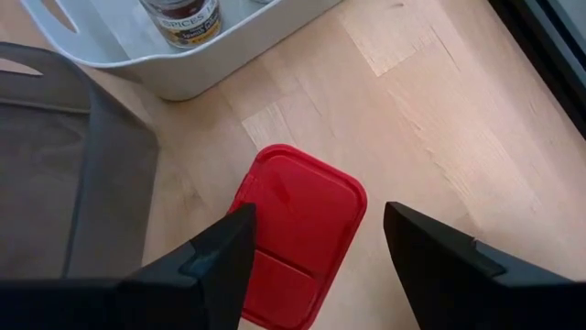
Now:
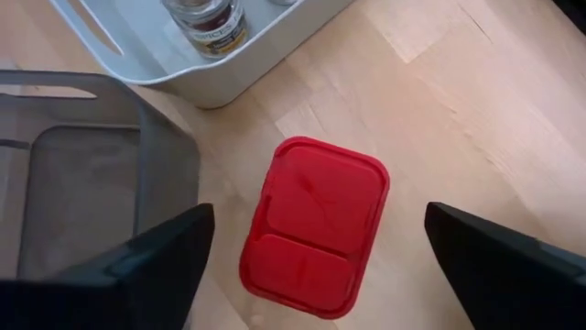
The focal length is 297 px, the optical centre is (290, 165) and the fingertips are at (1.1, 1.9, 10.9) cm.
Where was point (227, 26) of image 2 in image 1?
[199, 16]
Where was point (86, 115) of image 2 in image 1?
[28, 93]
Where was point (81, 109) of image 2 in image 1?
[23, 86]
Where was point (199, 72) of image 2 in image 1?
[163, 61]
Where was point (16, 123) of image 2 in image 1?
out of view
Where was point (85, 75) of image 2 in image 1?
[30, 49]
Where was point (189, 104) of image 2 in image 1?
[151, 94]
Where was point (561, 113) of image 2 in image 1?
[511, 137]
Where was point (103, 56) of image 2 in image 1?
[53, 31]
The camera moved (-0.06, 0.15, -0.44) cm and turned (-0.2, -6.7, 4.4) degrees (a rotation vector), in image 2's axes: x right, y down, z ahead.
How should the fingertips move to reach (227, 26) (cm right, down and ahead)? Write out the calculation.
Match in image 1: (199, 16)
Lens distortion: small
Without the rotation = (199, 16) rotated by (0.2, 6.7, -4.4) degrees = (225, 25)
Shift in x = 225 - 227 = -2 px, too small to triangulate
Depth: about 16.9 cm
Right of the camera = (x - centre x) * depth / focal length = (227 - 290) * 16.9 / 297 = -3.6 cm
Down from the camera = (y - centre y) * depth / focal length = (26 - 165) * 16.9 / 297 = -7.9 cm
Offset = (right, down, depth) - fingertips = (-3.6, -7.9, 16.9) - (1.1, 1.9, 10.9) = (-4.7, -9.8, 6.0) cm
Between the fingers? no
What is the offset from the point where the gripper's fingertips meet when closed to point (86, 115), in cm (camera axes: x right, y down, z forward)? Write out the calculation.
Match in image 1: (28, 93)
Lens distortion: small
Without the rotation = (28, 93) rotated by (0.2, 6.7, -4.4) degrees = (80, 116)
Shift in x = 80 - 86 = -6 px, too small to triangulate
Depth: about 19.1 cm
Right of the camera: about -13.3 cm
Down from the camera: about -3.3 cm
Offset = (right, down, depth) - fingertips = (-13.3, -3.3, 19.1) - (1.1, 1.9, 10.9) = (-14.4, -5.2, 8.2) cm
Between the fingers? no
